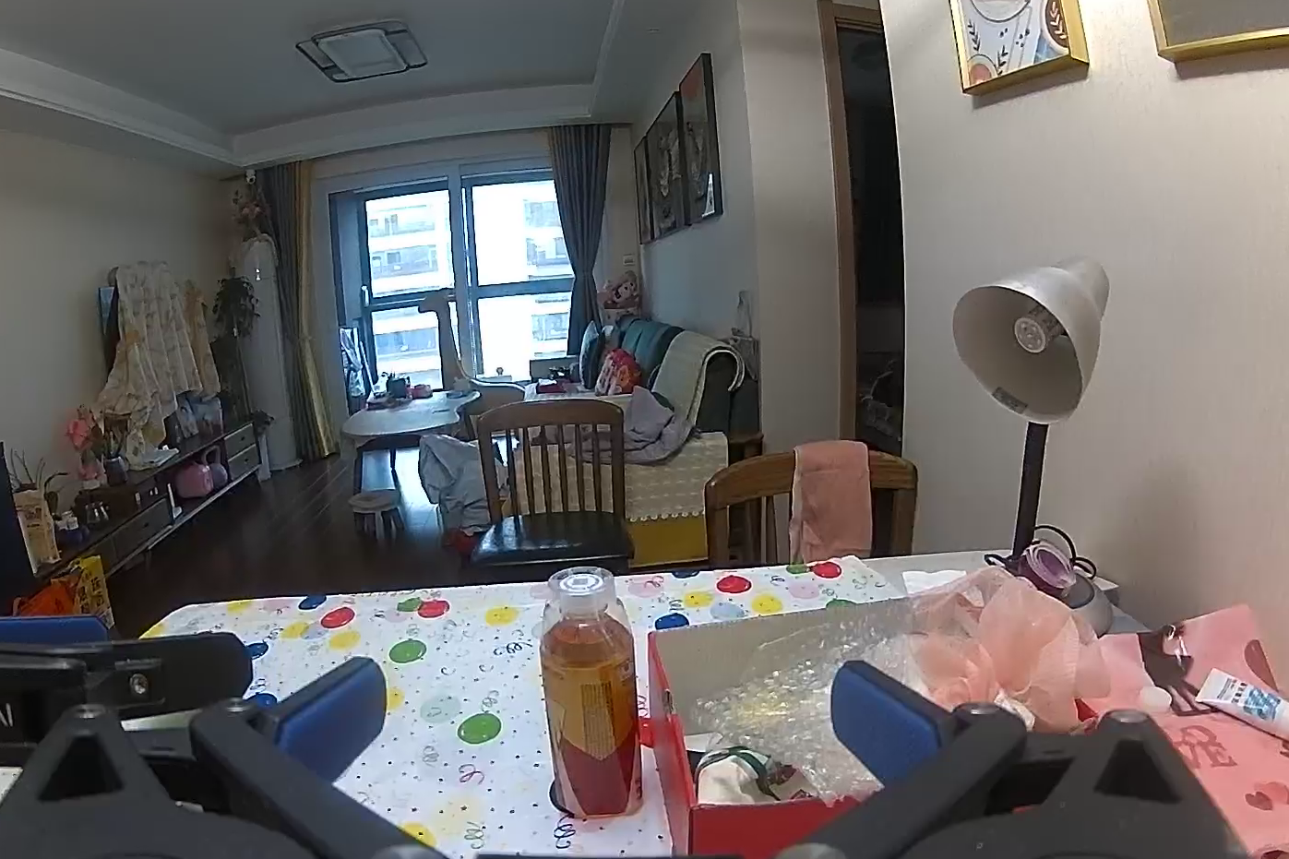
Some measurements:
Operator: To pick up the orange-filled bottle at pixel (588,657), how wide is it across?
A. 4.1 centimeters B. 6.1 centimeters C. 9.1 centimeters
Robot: B.
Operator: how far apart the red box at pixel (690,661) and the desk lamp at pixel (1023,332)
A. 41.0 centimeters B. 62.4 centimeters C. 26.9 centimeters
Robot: A.
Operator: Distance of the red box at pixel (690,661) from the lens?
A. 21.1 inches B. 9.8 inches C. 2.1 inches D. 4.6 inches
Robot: A.
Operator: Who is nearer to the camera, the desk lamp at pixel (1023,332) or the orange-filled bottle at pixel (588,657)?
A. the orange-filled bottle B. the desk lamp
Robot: A.
